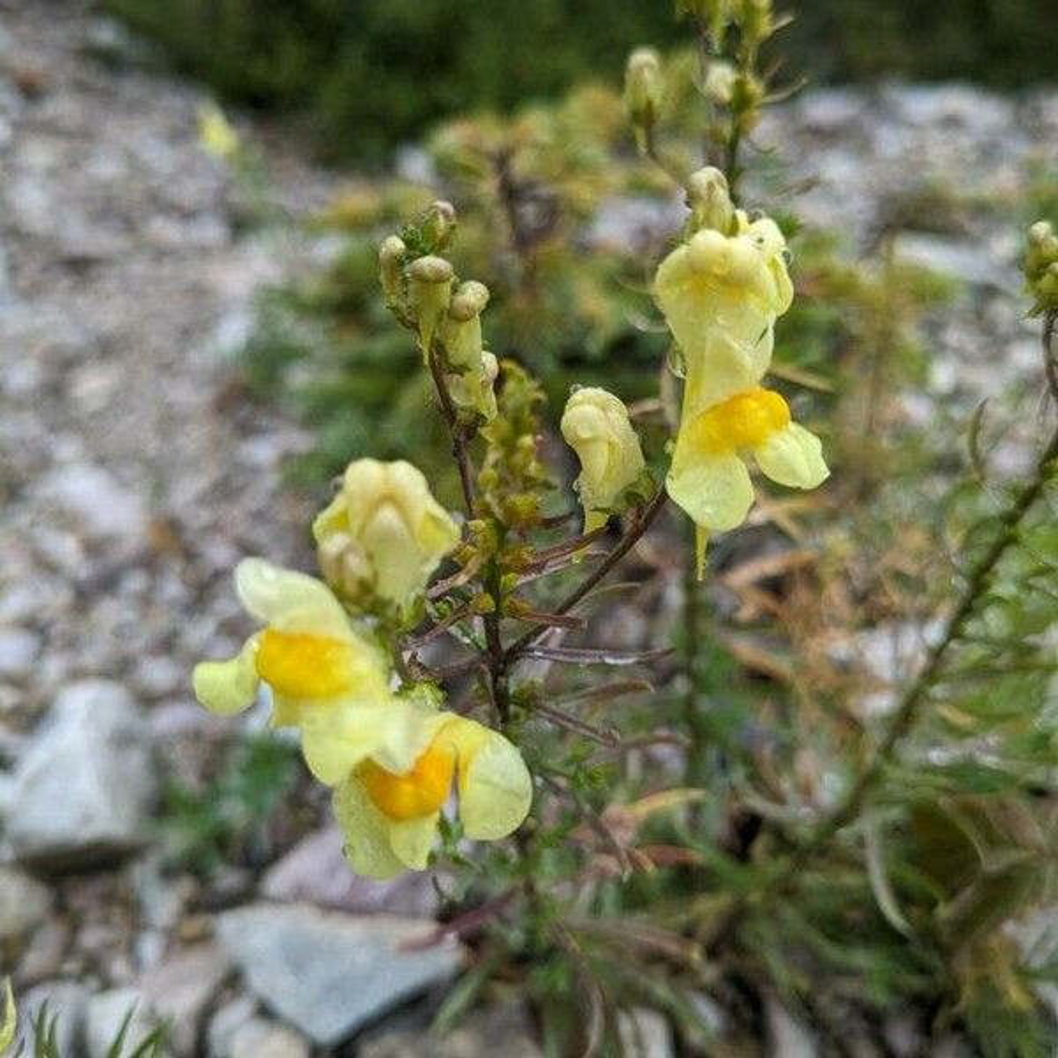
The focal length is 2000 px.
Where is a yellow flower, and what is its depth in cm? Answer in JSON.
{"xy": [305, 670], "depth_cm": 22.9}
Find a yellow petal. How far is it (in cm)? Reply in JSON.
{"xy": [491, 783], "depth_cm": 24.2}
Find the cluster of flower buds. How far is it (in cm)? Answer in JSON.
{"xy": [441, 309], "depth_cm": 23.7}
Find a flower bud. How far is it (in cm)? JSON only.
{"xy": [383, 535], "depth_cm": 22.7}
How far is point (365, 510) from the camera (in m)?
0.23
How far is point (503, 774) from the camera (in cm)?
24.2
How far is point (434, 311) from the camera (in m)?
0.24
